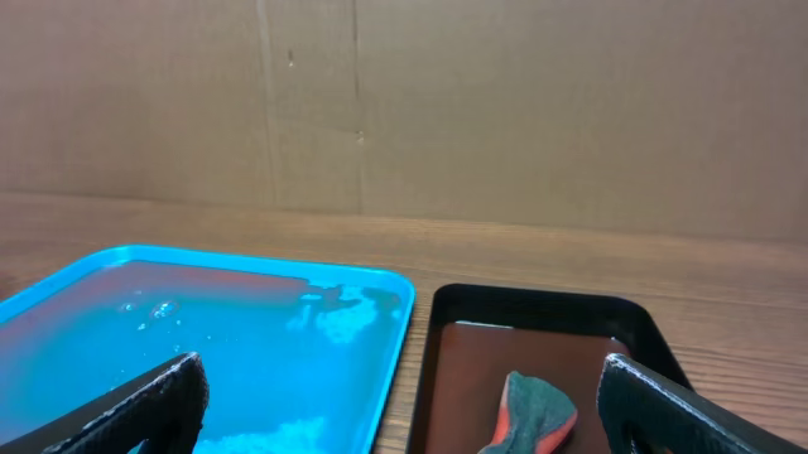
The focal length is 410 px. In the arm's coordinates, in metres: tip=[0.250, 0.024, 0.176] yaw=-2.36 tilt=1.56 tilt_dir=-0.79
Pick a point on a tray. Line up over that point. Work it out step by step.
Tray: pixel (253, 256)
Where the gripper would land: below the image
Error right in the image ≈ -0.183 m
Error up in the image ≈ 0.368 m
Image right, in the arm's axes = (cos(yaw), sin(yaw)) = (cos(-2.36), sin(-2.36)) = (-0.710, -0.704)
Image up, in the arm's axes = (-sin(yaw), cos(yaw)) = (0.704, -0.710)
Move = error right * image right + error up * image up = -0.183 * (-0.710, -0.704) + 0.368 * (0.704, -0.710) = (0.389, -0.132) m
Target = tip + move = (0.250, 0.024) + (0.389, -0.132) = (0.639, -0.108) m
Distance to move = sqrt(0.389^2 + (-0.132)^2) = 0.411 m
Lined up before the move (within 0.02 m)? 0.411 >= 0.02, so no
